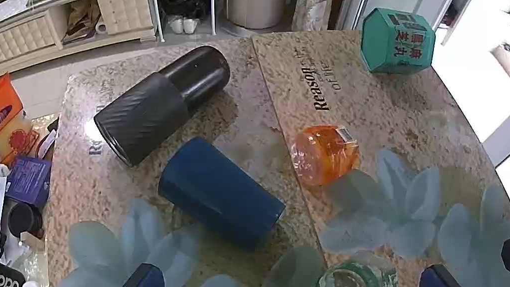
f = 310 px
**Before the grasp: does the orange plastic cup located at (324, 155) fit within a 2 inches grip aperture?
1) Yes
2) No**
2

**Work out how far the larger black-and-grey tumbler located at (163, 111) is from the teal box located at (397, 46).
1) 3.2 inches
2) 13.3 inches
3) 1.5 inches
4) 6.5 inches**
2

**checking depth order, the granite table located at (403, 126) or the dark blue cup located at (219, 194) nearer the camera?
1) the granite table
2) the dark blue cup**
2

